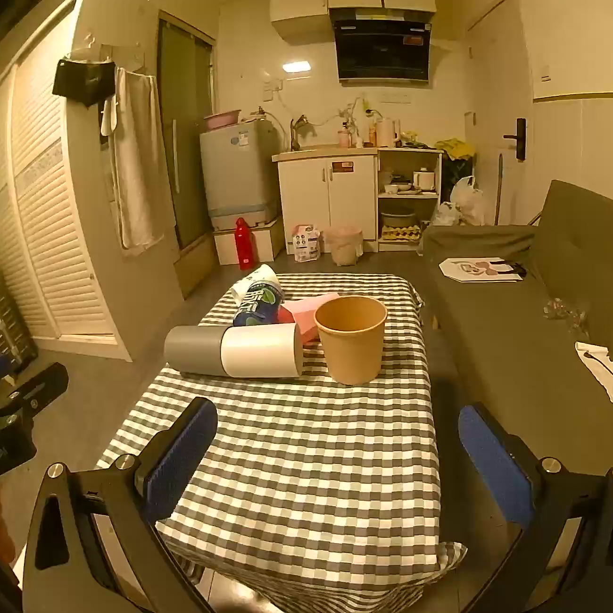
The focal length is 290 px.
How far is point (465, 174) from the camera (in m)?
1.913
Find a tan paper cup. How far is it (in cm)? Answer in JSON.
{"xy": [348, 322], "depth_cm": 39.4}
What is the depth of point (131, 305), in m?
1.189
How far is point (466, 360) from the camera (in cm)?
76.7
